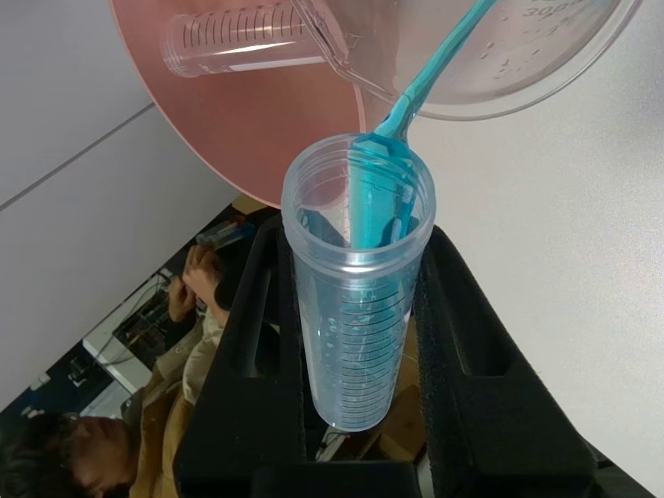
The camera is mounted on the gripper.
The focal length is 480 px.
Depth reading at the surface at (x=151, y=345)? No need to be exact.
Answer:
about 298 centimetres
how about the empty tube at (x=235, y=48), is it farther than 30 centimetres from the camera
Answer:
no
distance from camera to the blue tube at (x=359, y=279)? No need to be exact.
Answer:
about 11 centimetres
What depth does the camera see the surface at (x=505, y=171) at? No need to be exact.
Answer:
about 25 centimetres
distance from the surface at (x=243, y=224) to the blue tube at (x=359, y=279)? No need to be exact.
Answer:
about 97 centimetres
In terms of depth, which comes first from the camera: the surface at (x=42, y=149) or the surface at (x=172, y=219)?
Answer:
the surface at (x=42, y=149)
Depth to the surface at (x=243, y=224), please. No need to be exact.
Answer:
about 105 centimetres
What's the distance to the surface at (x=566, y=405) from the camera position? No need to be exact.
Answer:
about 36 centimetres
